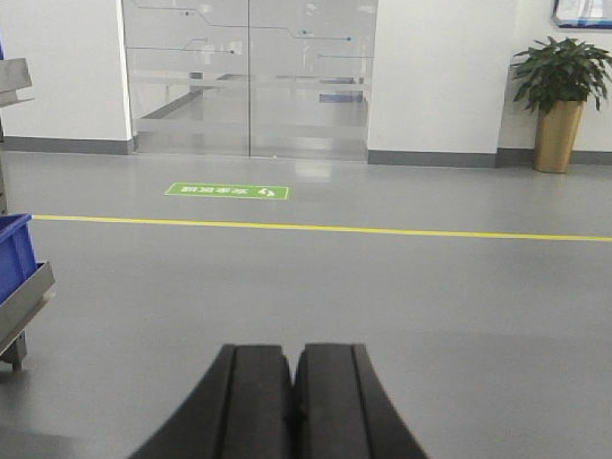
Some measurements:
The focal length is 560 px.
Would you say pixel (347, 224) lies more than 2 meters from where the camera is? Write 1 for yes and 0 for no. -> 1
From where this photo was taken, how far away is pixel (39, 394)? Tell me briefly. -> Maybe 1.55 meters.
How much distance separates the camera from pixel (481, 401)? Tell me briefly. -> 1.61 meters, roughly.
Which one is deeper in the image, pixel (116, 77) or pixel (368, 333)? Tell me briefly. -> I'd go with pixel (116, 77).
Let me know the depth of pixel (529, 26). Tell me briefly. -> That's 4.11 meters.
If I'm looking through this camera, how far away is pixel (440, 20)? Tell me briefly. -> Somewhere near 3.90 meters.
